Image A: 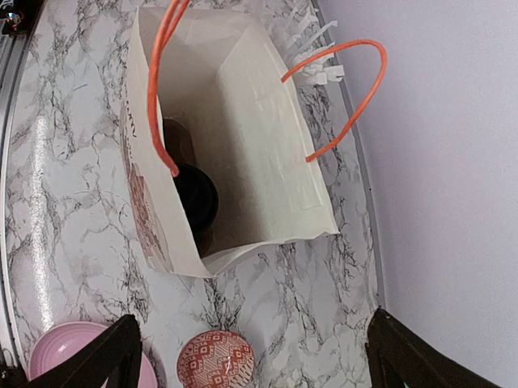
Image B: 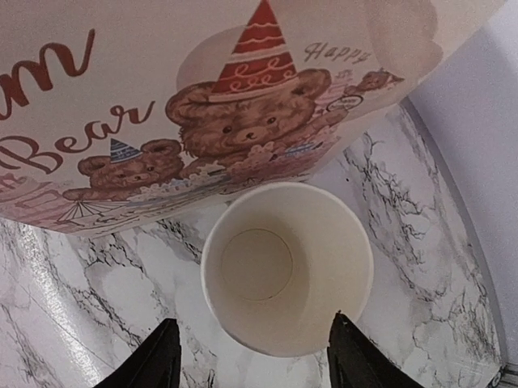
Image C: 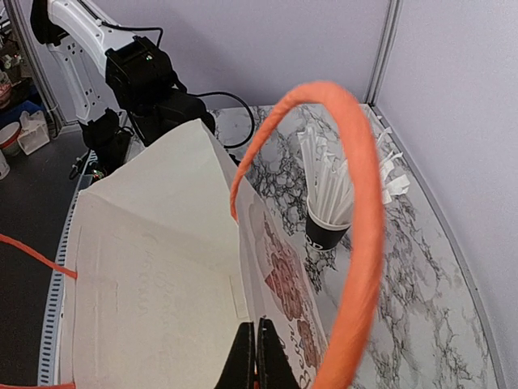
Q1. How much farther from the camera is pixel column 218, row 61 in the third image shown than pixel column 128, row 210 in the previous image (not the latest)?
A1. 55.0 centimeters

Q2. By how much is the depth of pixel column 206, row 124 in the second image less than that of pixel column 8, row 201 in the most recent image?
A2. 46.4 centimeters

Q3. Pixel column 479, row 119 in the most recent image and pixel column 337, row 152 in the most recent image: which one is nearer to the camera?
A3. pixel column 479, row 119 in the most recent image

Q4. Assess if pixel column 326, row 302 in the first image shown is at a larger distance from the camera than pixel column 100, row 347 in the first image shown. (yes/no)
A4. yes

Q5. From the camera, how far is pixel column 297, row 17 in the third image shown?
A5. roughly 63.4 centimeters

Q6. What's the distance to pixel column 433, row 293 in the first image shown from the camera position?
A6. roughly 47.1 centimeters

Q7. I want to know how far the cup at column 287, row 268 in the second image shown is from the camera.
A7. roughly 22.5 centimeters

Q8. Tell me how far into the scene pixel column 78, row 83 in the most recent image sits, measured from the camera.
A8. roughly 43.6 centimeters

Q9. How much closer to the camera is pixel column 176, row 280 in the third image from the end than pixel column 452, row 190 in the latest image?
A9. 11.5 centimeters

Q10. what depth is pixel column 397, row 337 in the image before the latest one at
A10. roughly 23.9 centimeters

